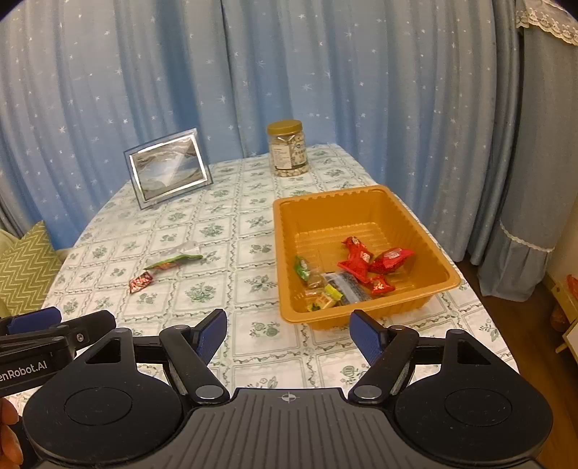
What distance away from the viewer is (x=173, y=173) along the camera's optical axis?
0.680 meters

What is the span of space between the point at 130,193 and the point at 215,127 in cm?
36.4

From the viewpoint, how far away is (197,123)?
0.877 meters

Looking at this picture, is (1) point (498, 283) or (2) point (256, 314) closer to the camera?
(2) point (256, 314)

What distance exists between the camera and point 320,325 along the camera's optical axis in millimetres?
322

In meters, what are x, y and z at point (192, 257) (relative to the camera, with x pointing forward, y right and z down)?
(0.466, -0.170, 0.013)

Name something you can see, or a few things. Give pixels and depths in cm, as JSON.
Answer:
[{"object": "orange tray", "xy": [365, 202], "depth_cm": 48.8}]

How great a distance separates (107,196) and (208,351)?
116.2cm

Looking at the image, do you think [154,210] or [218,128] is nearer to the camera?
[154,210]

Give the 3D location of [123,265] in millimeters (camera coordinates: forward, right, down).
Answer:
(498, -347, 34)

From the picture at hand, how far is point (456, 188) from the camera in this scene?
3.797 ft

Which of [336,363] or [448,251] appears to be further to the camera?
[448,251]

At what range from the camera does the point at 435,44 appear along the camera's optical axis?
721mm

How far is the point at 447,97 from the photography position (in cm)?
89.1

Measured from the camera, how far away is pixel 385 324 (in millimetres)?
321

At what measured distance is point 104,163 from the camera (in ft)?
2.836

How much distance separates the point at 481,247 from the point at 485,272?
144 mm

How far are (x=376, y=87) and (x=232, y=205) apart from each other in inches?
28.96
